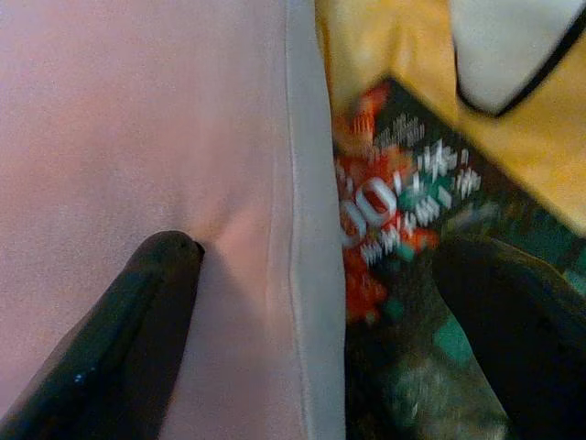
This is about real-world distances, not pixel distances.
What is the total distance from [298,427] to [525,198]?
0.434 feet

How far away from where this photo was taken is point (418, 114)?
0.637ft

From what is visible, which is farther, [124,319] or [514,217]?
[514,217]

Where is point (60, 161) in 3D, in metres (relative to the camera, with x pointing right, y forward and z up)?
(-0.064, 0.103, 0.016)

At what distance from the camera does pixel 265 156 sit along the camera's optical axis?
0.122 meters

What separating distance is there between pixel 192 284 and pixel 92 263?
28 mm

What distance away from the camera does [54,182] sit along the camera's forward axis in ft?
0.329

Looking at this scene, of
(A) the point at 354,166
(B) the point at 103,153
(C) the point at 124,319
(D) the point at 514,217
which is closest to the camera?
(C) the point at 124,319

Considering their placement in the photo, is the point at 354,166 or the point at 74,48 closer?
the point at 74,48

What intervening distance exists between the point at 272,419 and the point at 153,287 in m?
0.044

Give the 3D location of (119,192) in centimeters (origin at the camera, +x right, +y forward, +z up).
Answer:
(-4.7, 10.2, 0.7)

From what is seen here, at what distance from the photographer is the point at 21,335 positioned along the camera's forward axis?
3.48 inches

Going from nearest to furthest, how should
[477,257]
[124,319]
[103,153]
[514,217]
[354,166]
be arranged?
[124,319] < [477,257] < [103,153] < [514,217] < [354,166]

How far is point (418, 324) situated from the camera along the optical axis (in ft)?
0.493

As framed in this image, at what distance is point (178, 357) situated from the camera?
8.0cm

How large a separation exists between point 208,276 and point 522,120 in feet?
0.487

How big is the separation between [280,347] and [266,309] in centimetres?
1.0

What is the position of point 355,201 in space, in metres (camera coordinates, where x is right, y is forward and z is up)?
(0.032, 0.191, 0.009)

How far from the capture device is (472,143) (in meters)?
0.177

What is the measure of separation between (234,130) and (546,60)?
12.5 centimetres

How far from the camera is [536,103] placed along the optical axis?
15.5 centimetres

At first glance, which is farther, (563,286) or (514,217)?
(514,217)

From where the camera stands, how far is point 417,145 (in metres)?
0.189
